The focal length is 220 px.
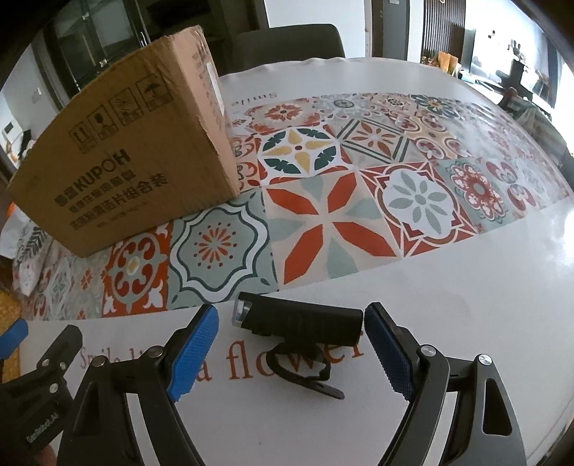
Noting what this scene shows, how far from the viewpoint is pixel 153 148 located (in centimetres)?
12.1

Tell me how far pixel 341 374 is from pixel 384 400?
35 mm

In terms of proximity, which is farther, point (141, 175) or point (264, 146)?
point (264, 146)

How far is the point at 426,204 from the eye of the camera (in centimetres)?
16.7

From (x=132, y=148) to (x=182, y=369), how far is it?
141 millimetres

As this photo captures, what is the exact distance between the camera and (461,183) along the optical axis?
0.176 m

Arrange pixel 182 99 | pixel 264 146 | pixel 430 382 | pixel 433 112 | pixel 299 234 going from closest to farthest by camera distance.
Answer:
pixel 430 382, pixel 182 99, pixel 299 234, pixel 264 146, pixel 433 112

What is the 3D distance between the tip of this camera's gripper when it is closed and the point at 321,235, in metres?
0.062

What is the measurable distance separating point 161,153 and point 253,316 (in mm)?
127

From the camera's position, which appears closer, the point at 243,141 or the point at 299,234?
the point at 299,234

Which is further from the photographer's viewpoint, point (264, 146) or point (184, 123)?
point (264, 146)

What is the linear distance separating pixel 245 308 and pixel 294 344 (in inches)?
1.43

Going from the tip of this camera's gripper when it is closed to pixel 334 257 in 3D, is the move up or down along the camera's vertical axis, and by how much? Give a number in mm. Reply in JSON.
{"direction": "up", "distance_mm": 29}

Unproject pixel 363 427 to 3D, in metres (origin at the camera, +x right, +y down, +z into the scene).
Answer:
(0.045, 0.111, 0.096)

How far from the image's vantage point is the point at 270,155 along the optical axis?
0.220 metres

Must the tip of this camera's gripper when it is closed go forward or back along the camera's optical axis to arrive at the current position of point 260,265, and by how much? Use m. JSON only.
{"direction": "forward", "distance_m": 0.030}

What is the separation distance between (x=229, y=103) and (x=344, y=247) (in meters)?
0.335

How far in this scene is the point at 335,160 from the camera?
20.5cm

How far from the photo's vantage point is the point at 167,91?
90 mm

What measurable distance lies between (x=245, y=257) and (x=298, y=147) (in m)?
0.137

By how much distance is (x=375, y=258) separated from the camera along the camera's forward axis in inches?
5.91

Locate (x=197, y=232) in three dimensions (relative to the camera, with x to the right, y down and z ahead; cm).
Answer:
(-8.1, -1.3, 18.1)

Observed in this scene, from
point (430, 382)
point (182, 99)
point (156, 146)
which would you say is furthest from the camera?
point (156, 146)

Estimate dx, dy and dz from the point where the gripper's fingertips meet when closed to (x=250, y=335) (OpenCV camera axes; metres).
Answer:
(-0.027, 0.021, 0.005)

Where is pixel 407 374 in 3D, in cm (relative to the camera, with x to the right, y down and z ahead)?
(4.2, 4.6, 6.2)

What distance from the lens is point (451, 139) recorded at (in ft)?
0.703

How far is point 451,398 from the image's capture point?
92 mm
